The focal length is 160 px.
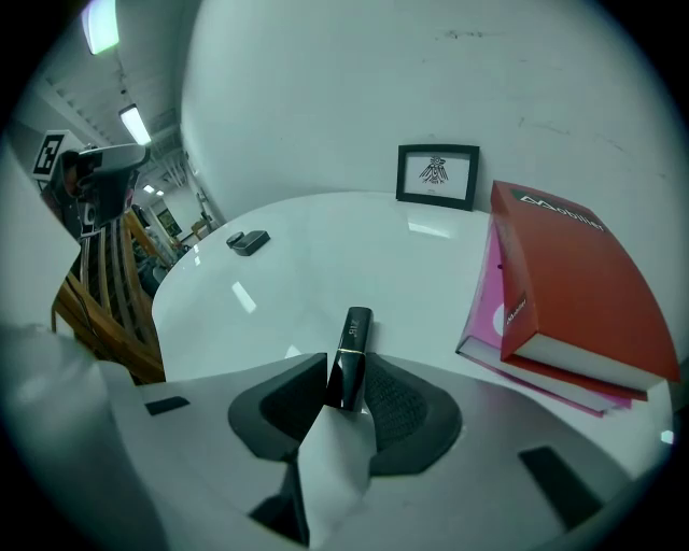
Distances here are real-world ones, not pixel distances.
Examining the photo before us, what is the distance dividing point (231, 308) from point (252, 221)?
0.385 m

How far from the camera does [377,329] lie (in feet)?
0.436

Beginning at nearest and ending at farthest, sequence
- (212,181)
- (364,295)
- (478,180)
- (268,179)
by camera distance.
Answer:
1. (364,295)
2. (478,180)
3. (268,179)
4. (212,181)

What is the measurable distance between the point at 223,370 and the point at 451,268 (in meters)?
0.269

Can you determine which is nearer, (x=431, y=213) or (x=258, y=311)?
(x=258, y=311)

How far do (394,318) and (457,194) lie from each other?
0.265m

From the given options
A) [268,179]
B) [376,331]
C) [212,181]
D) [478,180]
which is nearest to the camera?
[376,331]

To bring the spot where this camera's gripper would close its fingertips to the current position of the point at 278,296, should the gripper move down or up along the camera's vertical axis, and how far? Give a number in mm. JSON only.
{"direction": "up", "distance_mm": 26}

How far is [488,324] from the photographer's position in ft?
0.277

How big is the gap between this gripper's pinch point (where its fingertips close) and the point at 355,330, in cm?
2.4

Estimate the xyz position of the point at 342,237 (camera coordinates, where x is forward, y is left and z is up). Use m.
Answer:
(0.258, 0.003, 0.060)

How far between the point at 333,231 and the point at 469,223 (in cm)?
22.8

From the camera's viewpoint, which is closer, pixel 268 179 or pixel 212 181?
pixel 268 179

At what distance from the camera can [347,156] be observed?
0.375 m

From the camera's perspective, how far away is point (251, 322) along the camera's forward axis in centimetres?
16.9

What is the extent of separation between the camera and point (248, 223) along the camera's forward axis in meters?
0.472

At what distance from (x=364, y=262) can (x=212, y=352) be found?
0.704ft

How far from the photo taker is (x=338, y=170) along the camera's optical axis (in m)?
0.423

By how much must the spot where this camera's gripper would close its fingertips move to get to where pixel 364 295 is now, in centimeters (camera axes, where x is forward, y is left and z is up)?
(5.6, -2.7, 3.2)

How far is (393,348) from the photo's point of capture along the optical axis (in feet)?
0.385

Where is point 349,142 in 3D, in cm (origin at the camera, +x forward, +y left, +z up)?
(34.2, -1.1, 33.1)

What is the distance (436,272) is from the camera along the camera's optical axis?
16.3 cm

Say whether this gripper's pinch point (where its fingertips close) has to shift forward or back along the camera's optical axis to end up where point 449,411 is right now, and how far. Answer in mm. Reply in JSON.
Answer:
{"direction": "back", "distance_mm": 65}

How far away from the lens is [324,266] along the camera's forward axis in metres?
0.213

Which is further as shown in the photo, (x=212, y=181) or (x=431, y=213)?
(x=212, y=181)

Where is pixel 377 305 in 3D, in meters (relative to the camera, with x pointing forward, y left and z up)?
(0.151, -0.031, -0.029)

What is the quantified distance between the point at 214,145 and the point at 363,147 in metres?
1.423
